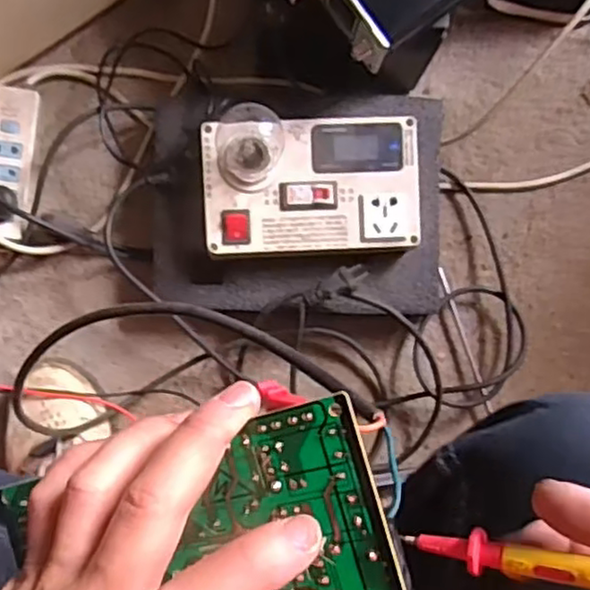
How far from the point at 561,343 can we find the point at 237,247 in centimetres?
36.5

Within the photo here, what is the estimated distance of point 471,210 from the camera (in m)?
0.740

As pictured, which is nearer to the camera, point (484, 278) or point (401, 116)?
point (401, 116)

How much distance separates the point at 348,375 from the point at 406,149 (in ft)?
0.744

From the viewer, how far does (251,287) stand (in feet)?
2.195

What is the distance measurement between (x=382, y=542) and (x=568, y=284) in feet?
1.980

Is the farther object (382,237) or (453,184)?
(453,184)

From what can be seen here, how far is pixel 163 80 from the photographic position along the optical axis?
0.738 meters

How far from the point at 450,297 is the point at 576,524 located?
1.758 ft

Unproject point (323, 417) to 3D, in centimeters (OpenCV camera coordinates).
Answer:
(0.9, 4.0, 21.8)

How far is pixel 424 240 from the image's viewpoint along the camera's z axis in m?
0.675

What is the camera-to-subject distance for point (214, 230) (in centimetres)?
63.1

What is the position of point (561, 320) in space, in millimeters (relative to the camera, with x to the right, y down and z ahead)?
(284, 31, 739)

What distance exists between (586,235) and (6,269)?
0.615m

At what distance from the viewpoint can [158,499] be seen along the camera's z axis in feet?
0.668

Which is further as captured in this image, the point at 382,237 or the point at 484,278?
the point at 484,278

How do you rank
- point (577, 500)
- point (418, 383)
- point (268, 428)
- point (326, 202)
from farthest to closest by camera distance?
point (418, 383)
point (326, 202)
point (268, 428)
point (577, 500)

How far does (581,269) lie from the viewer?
0.750 meters

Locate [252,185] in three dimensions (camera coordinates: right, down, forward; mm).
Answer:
(-40, -97, 633)

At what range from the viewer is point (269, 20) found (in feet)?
2.068

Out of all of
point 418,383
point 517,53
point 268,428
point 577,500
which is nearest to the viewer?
point 577,500

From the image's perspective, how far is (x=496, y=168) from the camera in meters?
0.760

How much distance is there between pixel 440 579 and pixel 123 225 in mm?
539
